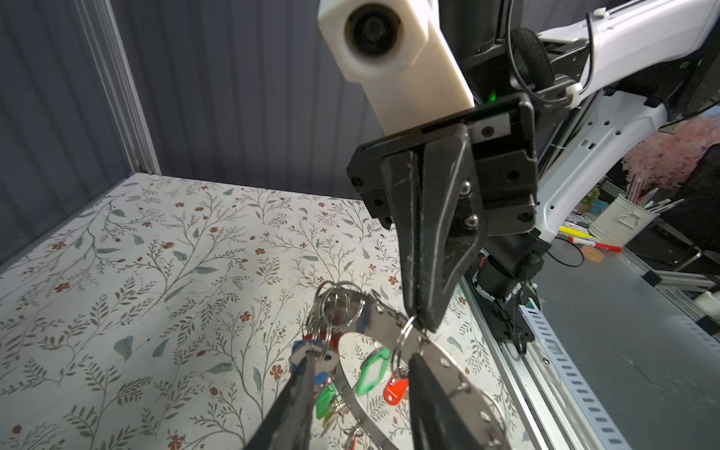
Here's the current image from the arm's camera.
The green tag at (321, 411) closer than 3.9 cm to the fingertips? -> nope
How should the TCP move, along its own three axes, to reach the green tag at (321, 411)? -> left: 2.4 cm, down: 8.4 cm and forward: 3.3 cm
